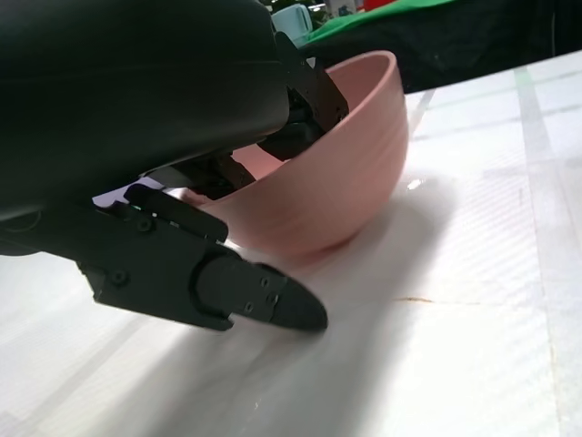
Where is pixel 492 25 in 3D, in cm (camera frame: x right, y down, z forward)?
(36.4, -35.8, 66.1)

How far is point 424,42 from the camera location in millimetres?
718

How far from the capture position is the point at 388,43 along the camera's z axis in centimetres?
74.4

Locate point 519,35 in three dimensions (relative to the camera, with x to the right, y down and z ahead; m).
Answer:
(0.410, -0.334, 0.653)

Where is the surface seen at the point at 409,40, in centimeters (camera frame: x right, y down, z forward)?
(23.1, -36.1, 72.7)

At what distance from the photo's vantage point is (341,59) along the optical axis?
793 millimetres

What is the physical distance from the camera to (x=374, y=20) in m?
0.745

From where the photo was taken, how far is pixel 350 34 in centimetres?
77.2

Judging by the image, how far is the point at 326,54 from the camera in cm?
79.8

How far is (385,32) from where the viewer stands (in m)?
0.738

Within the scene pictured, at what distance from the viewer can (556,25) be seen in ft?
2.027

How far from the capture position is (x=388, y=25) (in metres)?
0.731
